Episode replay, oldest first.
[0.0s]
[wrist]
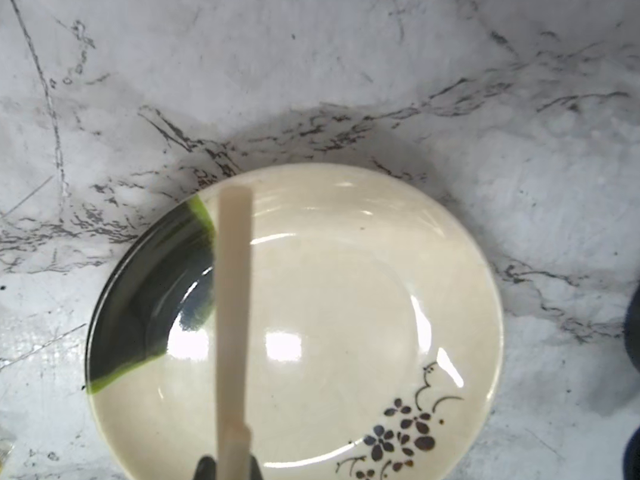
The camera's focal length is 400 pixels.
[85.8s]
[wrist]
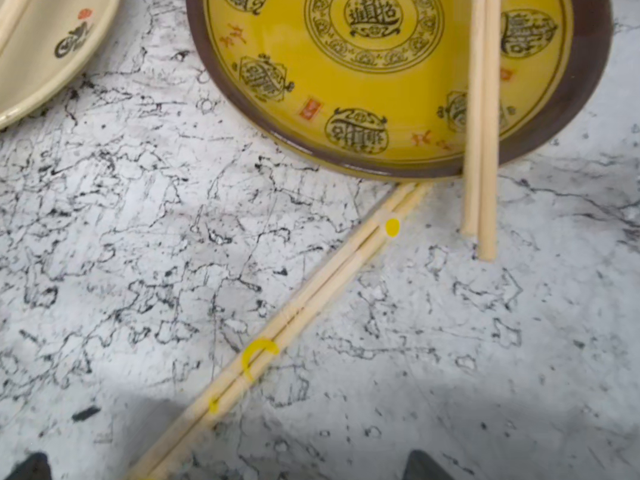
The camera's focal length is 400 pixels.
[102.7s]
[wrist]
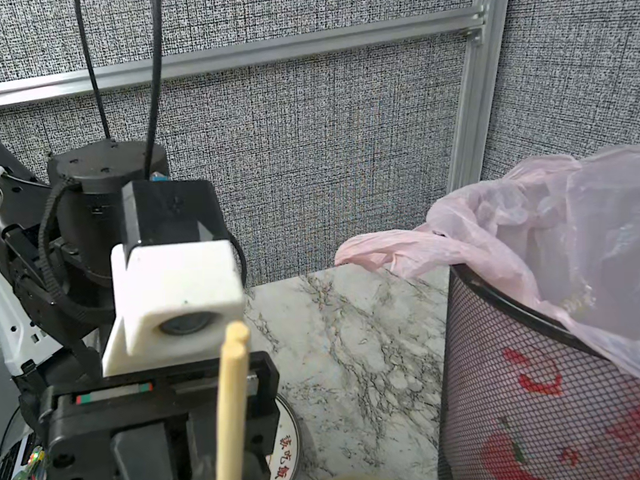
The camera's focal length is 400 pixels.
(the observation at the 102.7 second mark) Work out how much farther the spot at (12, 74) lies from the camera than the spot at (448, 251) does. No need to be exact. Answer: 25 cm
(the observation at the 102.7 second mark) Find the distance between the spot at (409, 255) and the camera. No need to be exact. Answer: 30 cm
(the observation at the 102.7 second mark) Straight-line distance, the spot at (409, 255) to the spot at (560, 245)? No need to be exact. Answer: 16 cm
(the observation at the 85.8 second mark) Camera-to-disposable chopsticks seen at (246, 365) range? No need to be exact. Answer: 12 cm
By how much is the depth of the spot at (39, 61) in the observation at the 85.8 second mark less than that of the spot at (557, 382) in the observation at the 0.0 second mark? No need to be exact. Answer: 5 cm
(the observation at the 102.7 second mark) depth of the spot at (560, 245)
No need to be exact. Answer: 39 cm
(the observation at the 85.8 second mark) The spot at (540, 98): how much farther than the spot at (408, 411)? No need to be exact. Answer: 3 cm
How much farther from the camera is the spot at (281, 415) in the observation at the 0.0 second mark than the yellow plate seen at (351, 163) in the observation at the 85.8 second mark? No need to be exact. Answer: 3 cm
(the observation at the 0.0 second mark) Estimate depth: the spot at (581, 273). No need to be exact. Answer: 18 cm
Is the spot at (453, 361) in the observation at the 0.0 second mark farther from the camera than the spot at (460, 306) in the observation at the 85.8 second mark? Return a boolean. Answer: true
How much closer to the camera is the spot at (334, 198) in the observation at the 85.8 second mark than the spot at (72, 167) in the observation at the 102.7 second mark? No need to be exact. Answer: 3 cm
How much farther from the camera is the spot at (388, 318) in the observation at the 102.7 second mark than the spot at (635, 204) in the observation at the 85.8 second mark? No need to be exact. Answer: 54 cm
